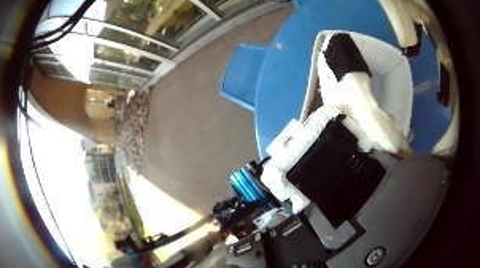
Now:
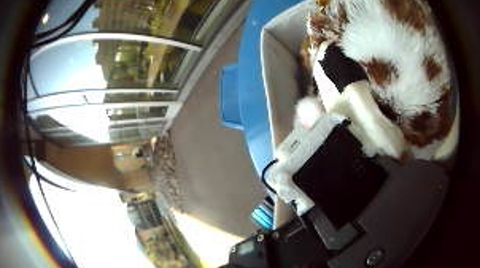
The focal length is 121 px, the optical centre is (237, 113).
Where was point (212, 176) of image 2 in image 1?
[182, 144]
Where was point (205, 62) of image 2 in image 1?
[217, 33]
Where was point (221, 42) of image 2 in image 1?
[240, 21]
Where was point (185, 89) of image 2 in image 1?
[186, 51]
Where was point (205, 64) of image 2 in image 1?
[217, 35]
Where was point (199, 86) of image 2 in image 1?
[200, 53]
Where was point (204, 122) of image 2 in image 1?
[192, 90]
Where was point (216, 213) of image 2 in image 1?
[175, 181]
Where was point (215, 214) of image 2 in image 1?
[173, 183]
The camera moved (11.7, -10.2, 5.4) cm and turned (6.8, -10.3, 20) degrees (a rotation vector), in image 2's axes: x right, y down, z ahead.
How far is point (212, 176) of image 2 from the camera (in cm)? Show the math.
Same point in image 1: (182, 144)
Lens distortion: too large to triangulate
Estimated depth ≈ 206.5 cm
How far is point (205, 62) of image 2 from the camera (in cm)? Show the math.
Same point in image 1: (217, 33)
Lens distortion: too large to triangulate
Estimated depth ≈ 174.9 cm
